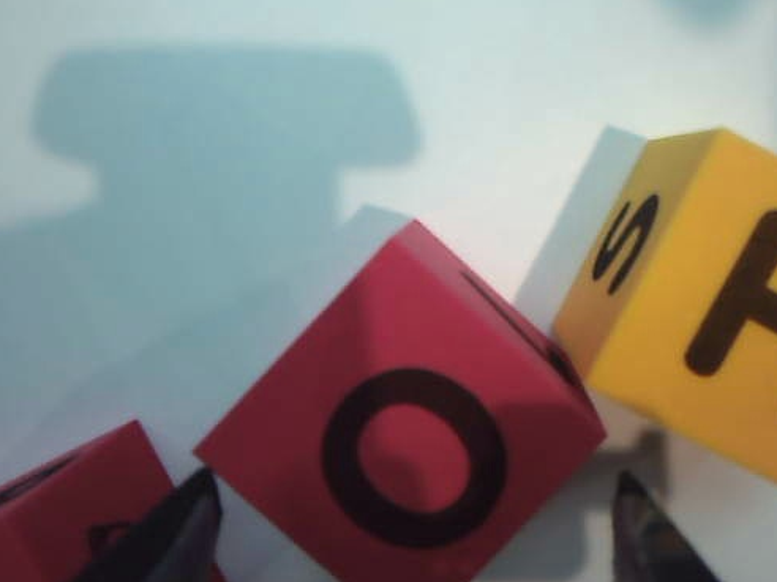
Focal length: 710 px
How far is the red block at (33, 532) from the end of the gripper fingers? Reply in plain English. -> The distance separating the red block at (33, 532) from the fingertips is 81 mm.
